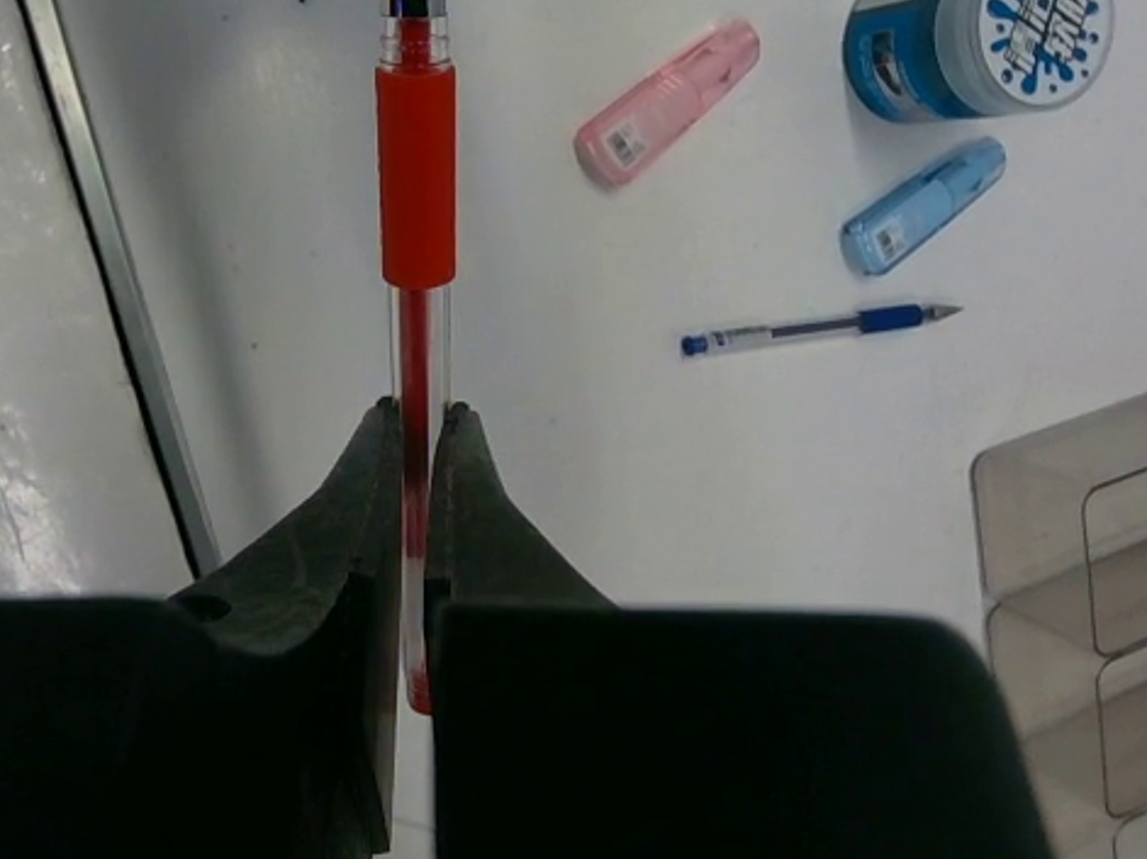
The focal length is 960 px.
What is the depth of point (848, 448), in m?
0.421
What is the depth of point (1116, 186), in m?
0.443
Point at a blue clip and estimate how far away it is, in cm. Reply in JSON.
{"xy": [921, 203], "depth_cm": 40.0}
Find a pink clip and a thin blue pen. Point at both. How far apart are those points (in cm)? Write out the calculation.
Pink clip: pixel (668, 103), depth: about 36.4 cm
Thin blue pen: pixel (819, 327), depth: about 40.5 cm
Gap across the image: about 11.3 cm
Depth gap = 40.5 - 36.4 = 4.1 cm
Distance = sqrt(gap across the image^2 + depth gap^2) = sqrt(11.3^2 + 4.1^2) = 12.0 cm
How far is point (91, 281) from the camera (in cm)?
32.4
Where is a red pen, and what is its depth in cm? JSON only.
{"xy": [415, 181], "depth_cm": 12.2}
